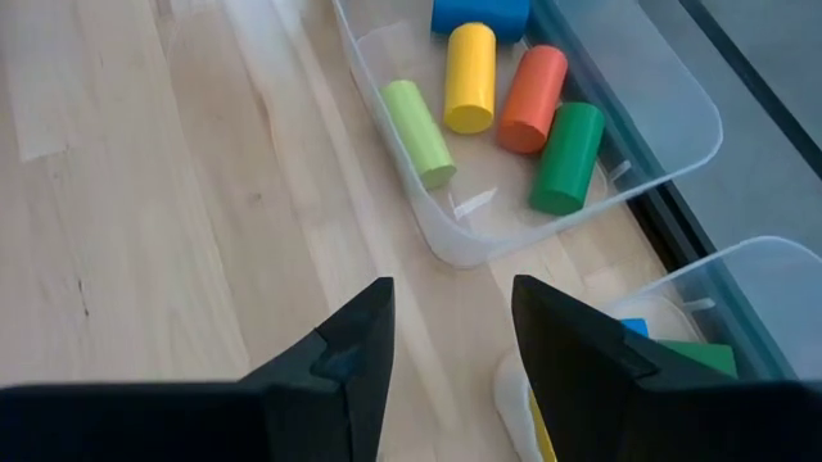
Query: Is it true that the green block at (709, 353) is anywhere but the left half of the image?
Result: yes
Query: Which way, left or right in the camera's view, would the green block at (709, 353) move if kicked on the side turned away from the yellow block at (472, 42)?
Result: left
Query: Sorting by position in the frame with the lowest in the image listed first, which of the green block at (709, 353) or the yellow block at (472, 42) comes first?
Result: the green block
